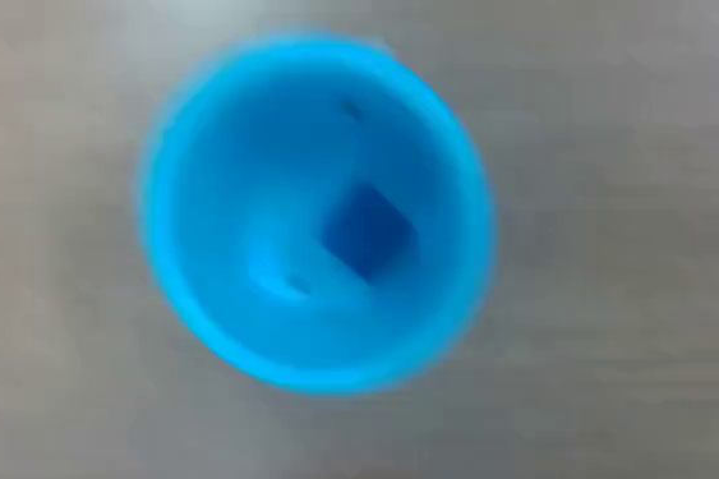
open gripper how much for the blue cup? 9.9 centimeters
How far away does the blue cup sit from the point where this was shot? 29.1 centimeters
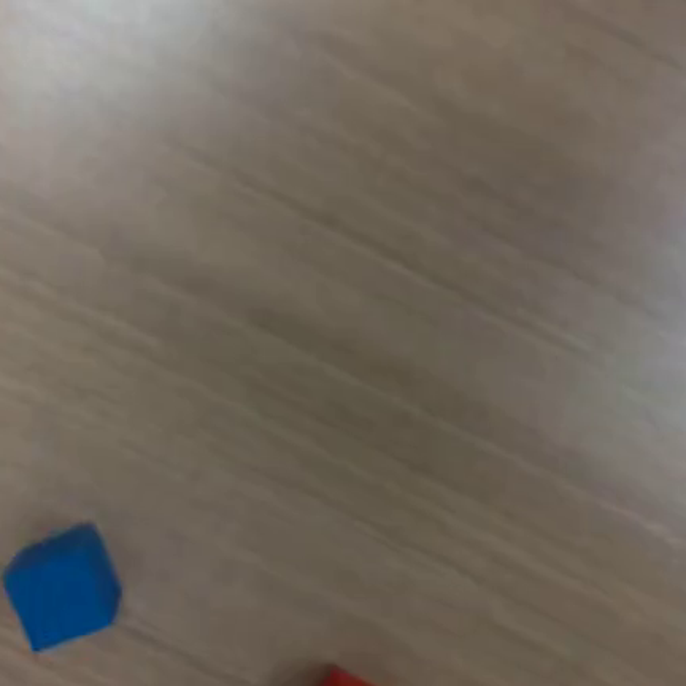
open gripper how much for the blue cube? 3.1 centimeters
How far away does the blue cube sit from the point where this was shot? 28.4 centimeters
